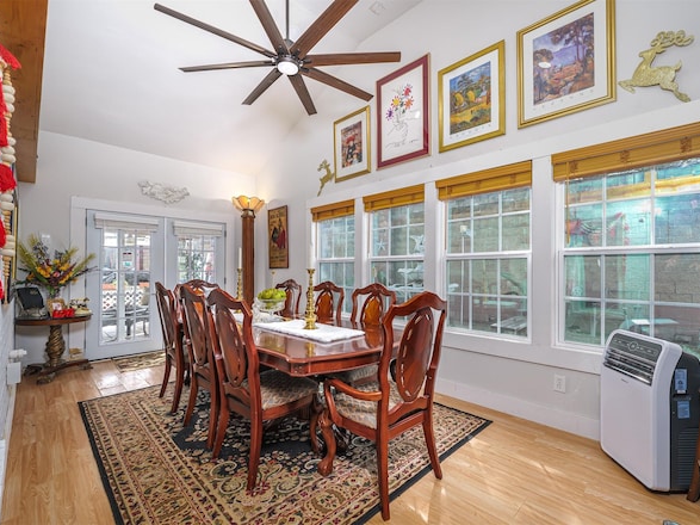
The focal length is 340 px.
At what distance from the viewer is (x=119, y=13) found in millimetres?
3157

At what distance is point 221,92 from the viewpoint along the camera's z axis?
13.6 feet

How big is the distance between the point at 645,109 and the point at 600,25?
0.69 m

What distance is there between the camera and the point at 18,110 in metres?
2.14

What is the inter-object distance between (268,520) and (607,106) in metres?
3.18

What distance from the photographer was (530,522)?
5.11 feet

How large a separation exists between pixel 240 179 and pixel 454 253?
13.1ft

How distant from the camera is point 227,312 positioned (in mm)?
1803

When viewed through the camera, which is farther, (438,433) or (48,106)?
(48,106)

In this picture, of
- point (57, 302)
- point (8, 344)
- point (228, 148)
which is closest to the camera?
point (8, 344)

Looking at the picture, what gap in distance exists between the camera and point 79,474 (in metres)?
1.94

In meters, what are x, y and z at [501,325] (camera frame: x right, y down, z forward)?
(1.30, 0.54, 2.87)

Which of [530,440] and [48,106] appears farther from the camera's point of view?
[48,106]

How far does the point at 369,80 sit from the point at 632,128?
106 inches

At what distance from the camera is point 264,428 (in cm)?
226

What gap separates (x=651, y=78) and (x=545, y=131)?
636mm

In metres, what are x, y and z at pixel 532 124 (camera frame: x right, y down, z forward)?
(1.44, -1.08, 2.62)

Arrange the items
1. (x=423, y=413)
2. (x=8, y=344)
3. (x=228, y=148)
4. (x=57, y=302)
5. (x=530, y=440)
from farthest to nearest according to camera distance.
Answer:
(x=228, y=148) > (x=57, y=302) > (x=8, y=344) > (x=530, y=440) > (x=423, y=413)

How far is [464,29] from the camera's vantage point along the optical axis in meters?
3.05

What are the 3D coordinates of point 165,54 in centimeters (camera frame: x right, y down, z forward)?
(-195, -220, 359)

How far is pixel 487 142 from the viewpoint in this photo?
2.91 meters

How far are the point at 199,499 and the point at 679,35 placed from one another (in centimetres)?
373

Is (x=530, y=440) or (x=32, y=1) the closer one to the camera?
(x=32, y=1)
